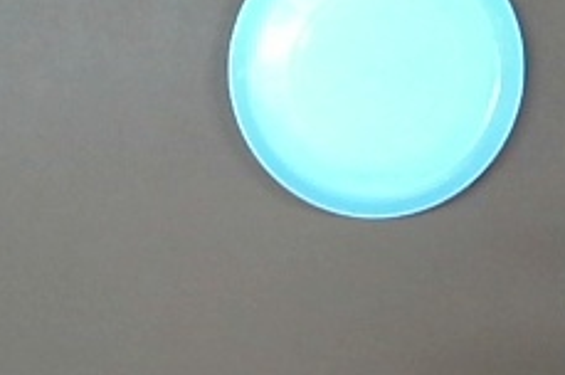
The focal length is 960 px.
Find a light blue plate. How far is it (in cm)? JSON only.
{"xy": [376, 38], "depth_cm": 61.0}
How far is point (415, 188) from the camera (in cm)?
61.7
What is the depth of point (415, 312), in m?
0.636
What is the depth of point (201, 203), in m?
0.634
